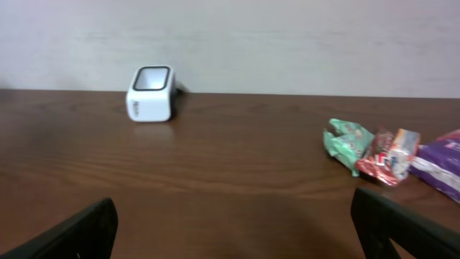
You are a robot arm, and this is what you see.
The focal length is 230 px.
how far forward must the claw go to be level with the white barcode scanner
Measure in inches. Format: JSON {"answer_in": 14.7}
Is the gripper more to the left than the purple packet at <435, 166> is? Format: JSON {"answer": true}
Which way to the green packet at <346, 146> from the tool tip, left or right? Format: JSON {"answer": "right"}
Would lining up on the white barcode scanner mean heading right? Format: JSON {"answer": false}
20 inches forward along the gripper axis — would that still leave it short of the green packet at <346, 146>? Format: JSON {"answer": false}
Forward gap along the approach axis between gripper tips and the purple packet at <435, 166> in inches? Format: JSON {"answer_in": 7.5}
